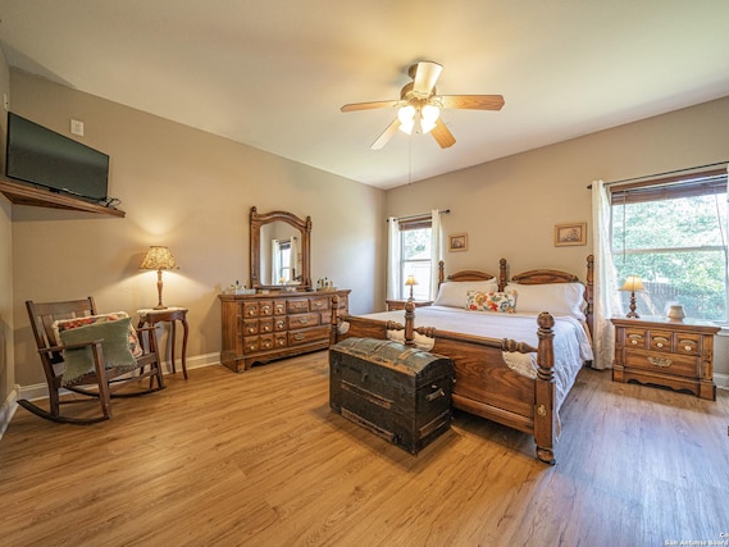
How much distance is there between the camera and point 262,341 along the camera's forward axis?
11.6 ft

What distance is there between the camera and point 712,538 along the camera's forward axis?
4.10ft

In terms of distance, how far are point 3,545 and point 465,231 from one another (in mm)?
4943

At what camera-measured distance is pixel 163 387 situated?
2.77 metres

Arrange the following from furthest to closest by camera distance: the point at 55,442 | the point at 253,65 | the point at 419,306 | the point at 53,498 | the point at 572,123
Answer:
the point at 419,306
the point at 572,123
the point at 253,65
the point at 55,442
the point at 53,498

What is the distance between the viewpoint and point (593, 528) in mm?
1298

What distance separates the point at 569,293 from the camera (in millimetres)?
3391

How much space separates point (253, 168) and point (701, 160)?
4.94 metres

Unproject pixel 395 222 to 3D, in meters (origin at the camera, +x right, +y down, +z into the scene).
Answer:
(0.58, -0.97, 5.56)

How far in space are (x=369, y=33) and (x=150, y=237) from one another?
9.46ft

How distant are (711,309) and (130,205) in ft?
19.6

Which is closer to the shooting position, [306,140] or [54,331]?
[54,331]

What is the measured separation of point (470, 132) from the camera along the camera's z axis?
3.48m

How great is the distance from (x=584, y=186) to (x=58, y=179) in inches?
208

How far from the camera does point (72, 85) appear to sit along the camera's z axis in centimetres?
264

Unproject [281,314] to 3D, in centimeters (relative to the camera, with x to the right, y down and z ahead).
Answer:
(-106, 52, 373)

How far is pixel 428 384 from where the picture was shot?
6.22ft

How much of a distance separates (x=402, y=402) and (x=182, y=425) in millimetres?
1634

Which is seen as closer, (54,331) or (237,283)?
(54,331)

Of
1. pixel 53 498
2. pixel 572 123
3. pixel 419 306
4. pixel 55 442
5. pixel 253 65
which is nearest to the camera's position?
pixel 53 498

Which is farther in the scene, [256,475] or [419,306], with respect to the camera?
[419,306]

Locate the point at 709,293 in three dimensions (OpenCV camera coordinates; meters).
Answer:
(3.47, 0.21, 2.96)

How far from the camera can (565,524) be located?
1320 millimetres
